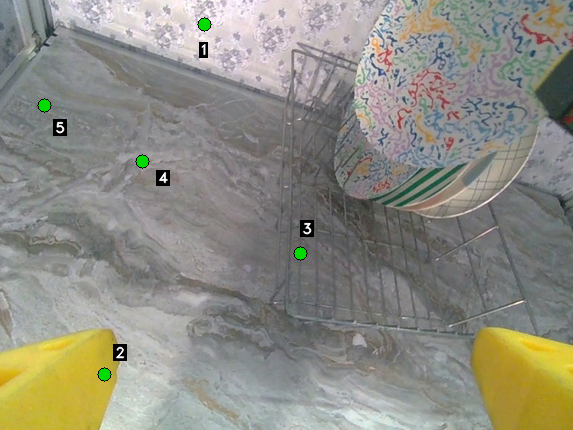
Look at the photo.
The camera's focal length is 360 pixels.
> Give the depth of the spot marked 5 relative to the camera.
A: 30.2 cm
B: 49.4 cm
B
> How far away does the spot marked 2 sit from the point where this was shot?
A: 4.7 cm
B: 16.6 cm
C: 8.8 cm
C
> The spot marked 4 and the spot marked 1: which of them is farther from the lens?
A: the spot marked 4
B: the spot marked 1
B
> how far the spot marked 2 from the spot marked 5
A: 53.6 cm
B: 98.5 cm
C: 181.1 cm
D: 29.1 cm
A
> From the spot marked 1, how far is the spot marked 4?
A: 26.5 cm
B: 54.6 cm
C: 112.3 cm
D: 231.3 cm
A
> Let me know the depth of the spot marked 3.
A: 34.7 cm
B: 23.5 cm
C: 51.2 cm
C
